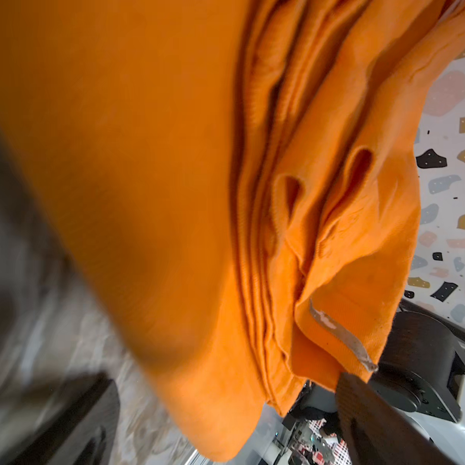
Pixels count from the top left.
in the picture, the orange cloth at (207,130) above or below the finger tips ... above
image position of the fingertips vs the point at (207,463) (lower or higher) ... higher
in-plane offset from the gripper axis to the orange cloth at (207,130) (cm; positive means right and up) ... -0.6, 8.0
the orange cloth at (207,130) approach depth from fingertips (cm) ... 1.5
